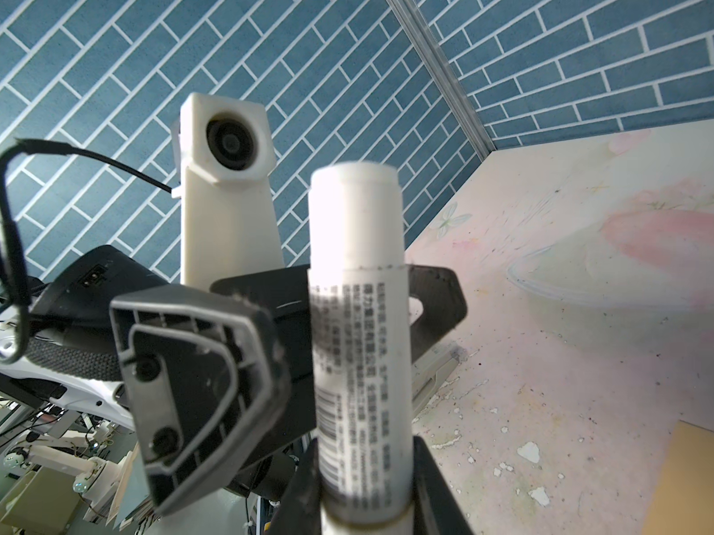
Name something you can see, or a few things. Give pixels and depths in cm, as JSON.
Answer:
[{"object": "white glue stick", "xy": [359, 323], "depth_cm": 6.1}]

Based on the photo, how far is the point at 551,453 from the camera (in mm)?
276

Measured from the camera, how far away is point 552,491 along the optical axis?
0.843ft

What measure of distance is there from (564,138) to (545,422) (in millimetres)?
557

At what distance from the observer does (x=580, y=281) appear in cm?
36.8

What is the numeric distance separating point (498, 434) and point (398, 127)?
0.640 meters

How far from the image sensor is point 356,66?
2.229 ft

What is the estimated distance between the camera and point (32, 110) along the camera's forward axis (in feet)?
1.758

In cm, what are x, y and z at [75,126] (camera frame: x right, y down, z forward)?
(-49.9, -23.3, 55.7)

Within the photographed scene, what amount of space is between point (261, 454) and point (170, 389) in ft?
0.142

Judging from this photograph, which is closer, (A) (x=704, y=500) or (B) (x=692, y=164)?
(A) (x=704, y=500)

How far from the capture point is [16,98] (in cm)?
52.8

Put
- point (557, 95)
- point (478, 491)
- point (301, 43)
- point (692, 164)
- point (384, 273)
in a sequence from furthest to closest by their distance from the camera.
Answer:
1. point (301, 43)
2. point (557, 95)
3. point (692, 164)
4. point (478, 491)
5. point (384, 273)

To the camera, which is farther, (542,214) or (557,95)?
(557,95)

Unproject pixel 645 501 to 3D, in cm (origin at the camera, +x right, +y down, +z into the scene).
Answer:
(21.9, 16.6, 21.6)

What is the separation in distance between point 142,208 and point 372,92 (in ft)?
1.770

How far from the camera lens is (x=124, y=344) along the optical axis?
0.317ft

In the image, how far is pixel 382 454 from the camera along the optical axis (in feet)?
0.200
